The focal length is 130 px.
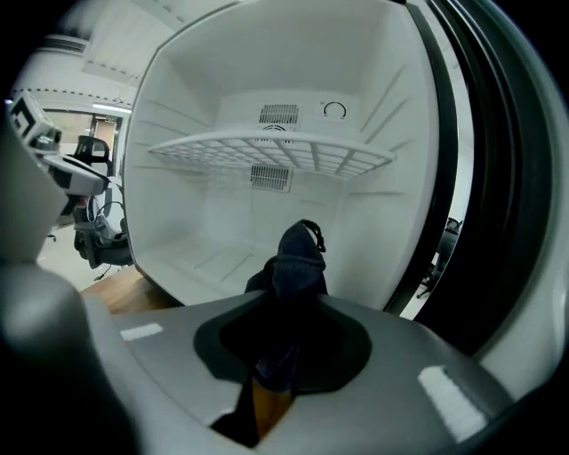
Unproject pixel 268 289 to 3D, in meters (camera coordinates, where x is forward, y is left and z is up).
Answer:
(0.098, 0.014, -0.050)

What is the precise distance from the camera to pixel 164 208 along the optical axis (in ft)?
0.733

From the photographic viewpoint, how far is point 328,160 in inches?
5.95

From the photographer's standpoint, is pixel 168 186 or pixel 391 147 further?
pixel 168 186

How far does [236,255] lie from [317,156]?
25.1cm

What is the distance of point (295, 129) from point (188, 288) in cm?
35.5

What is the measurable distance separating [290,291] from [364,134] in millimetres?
241

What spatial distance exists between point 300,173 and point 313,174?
2.9 cm

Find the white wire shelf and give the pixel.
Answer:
(276, 150)

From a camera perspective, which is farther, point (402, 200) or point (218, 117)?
point (218, 117)

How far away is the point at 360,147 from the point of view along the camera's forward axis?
0.094 metres

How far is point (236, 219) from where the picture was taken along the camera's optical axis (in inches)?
13.14

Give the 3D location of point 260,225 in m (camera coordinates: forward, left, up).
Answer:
(0.322, 0.066, 0.000)

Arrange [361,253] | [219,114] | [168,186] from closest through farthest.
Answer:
[361,253], [168,186], [219,114]

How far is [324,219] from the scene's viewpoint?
0.927ft

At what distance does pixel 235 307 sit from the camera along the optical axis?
0.068m

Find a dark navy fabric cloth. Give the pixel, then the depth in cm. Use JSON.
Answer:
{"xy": [298, 257], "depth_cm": 9.9}

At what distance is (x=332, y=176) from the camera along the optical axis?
0.852 feet

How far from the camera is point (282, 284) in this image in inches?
3.71
